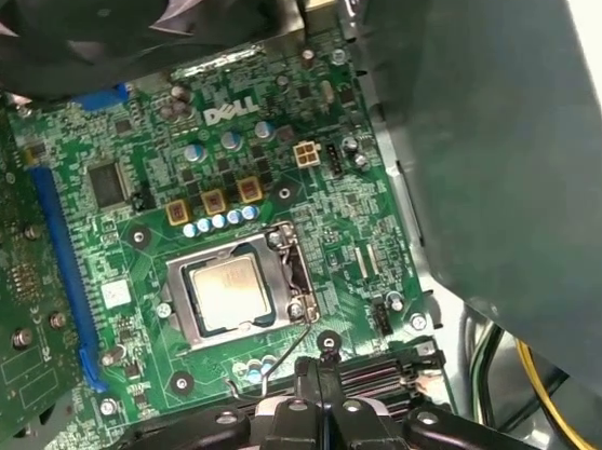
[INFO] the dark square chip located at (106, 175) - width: 0.6 in
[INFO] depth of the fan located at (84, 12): 4.3 in
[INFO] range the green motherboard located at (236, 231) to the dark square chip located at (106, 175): 2.8 in
